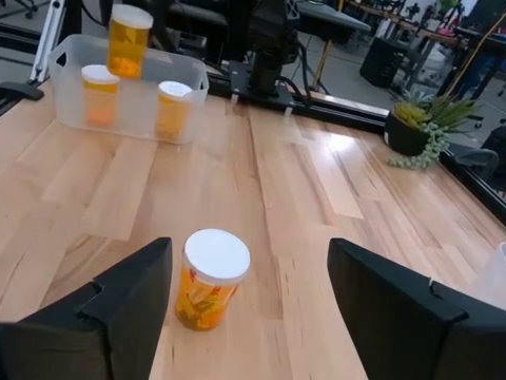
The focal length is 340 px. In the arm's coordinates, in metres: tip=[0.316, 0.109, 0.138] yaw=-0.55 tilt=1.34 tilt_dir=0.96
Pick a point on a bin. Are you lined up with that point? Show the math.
Bin: pixel (129, 87)
Spot straight below the gripper: below the image
Offset right in the image ≈ -0.115 m
Offset up in the image ≈ 0.362 m
Image right, in the arm's axes = (cos(yaw), sin(yaw)) = (cos(-0.55), sin(-0.55)) = (0.853, -0.523)
Image up, in the arm's axes = (-sin(yaw), cos(yaw)) = (0.523, 0.853)
Move = offset right * image right + offset up * image up = -0.115 * (0.853, -0.523) + 0.362 * (0.523, 0.853) = (0.091, 0.369) m
Goal = tip + move = (0.316, 0.109) + (0.091, 0.369) = (0.407, 0.478) m
Length of the move = sqrt(0.091^2 + 0.369^2) = 0.380 m
Lined up (within 0.02 m)? 0.380 >= 0.02, so no
